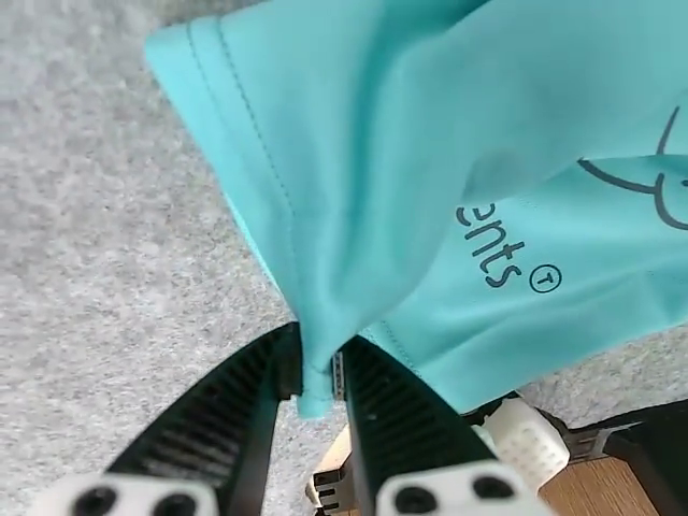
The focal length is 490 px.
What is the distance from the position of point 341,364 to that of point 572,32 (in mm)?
101

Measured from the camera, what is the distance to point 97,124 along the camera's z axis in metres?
0.130

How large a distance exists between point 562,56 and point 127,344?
0.168 meters

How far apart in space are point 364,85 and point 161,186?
6.6cm

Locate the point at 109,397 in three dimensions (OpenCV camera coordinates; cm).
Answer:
(-9.0, 5.8, 19.8)

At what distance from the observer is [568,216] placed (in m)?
0.158

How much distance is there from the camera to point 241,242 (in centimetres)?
15.9

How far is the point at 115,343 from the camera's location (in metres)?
0.180

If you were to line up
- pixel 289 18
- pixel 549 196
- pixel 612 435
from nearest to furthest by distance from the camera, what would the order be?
pixel 289 18 → pixel 549 196 → pixel 612 435

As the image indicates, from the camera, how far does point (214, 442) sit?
87mm

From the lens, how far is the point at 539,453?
0.236 m

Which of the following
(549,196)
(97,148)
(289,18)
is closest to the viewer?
(289,18)

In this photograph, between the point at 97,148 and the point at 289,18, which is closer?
the point at 289,18

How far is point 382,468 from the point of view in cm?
8.3

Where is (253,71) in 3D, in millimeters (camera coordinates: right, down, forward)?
(-19, -44, 117)

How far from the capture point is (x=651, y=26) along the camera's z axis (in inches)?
4.82

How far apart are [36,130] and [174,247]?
5.0cm

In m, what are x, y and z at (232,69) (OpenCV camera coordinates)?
(-0.024, -0.044, 0.116)

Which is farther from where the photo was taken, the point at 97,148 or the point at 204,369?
the point at 204,369

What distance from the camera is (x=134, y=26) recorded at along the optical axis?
11.6cm

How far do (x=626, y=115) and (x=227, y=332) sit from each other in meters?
0.146

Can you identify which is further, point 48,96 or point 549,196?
point 549,196

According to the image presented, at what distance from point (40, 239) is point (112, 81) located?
0.058m
